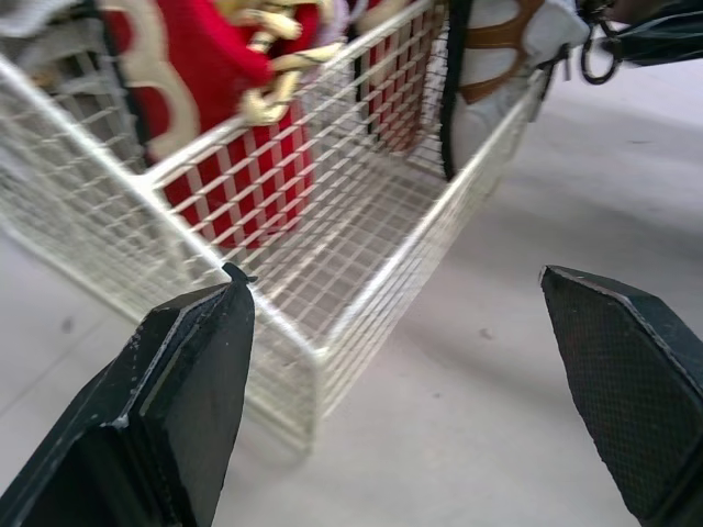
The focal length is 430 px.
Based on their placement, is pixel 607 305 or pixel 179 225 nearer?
pixel 607 305

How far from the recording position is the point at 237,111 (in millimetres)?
147

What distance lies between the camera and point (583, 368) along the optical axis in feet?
0.280

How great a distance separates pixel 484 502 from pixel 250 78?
0.649 feet

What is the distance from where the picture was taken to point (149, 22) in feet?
0.436

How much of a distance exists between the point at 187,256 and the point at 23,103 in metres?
0.066

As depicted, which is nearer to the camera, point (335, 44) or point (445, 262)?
point (335, 44)

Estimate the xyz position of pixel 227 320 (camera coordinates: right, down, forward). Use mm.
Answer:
(-24, 12, 81)

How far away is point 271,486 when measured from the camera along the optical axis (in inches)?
7.68

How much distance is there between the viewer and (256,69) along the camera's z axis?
0.437 feet

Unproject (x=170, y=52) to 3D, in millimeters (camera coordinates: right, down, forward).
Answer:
(-57, -65, 136)

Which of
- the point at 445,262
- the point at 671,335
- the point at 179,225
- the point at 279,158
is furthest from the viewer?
the point at 445,262

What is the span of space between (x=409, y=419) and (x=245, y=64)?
6.96 inches

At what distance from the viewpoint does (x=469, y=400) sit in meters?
0.226

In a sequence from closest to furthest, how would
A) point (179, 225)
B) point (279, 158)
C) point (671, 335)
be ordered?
point (671, 335) → point (179, 225) → point (279, 158)

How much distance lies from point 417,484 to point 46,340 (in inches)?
8.29

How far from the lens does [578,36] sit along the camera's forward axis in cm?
21.9

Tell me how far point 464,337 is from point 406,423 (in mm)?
62

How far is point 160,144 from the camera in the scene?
0.539 ft

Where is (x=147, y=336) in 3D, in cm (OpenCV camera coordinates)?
(-3.2, 1.2, 6.7)

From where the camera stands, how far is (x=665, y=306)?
0.235 feet

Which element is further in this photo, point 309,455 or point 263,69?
point 309,455

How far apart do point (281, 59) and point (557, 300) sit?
0.378ft
